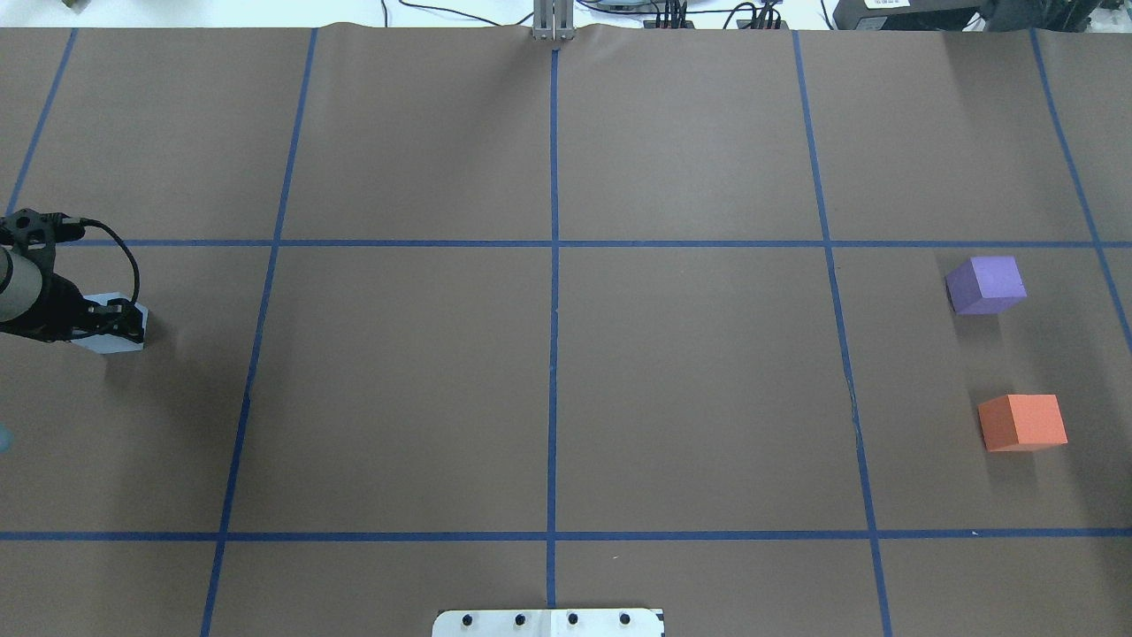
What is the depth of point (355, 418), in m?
0.807
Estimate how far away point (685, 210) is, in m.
0.927
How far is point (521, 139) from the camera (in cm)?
97.0
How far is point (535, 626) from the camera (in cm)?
70.8
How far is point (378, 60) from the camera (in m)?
1.021
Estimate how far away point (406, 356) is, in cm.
83.6
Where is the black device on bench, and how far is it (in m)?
(954, 15), 1.133 m
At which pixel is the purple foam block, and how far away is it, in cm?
(979, 286), 82.7 cm
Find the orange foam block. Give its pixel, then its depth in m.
(1011, 422), 0.760 m
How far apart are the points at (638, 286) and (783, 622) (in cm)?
46.3
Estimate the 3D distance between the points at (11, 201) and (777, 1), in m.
1.348
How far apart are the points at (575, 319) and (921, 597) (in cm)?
54.7
